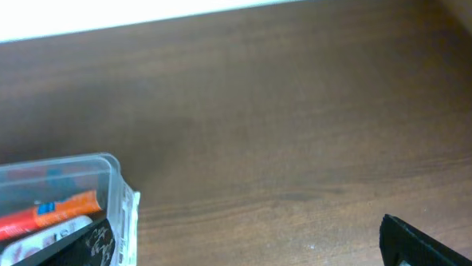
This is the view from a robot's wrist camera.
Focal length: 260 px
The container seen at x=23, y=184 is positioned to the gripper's left.
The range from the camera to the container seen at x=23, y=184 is 30.0 cm.
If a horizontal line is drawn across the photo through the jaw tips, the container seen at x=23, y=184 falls above it.
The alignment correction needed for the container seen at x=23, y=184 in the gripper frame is 25.0 cm left and 10.2 cm down.
